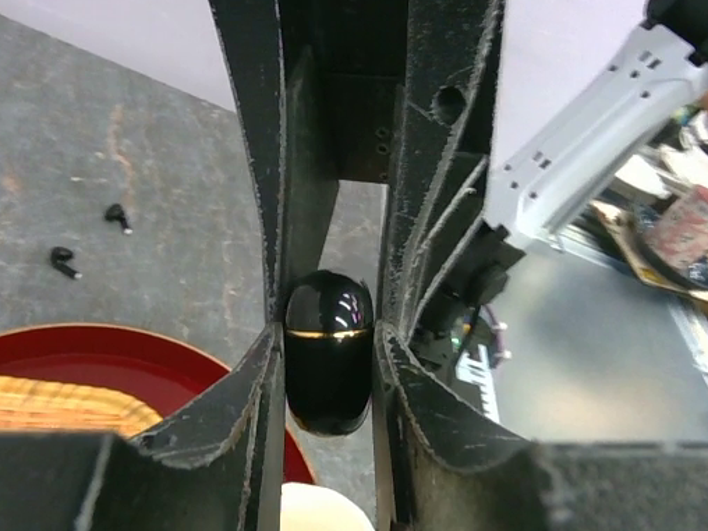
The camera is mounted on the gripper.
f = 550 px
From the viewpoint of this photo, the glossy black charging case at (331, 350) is 5.2 inches away.
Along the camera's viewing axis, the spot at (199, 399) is 3.7 inches out.
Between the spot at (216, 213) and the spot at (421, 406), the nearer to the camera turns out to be the spot at (421, 406).
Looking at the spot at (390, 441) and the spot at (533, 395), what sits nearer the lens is the spot at (390, 441).
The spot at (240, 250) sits 21.4 inches from the camera.
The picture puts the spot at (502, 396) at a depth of 22.2 inches.
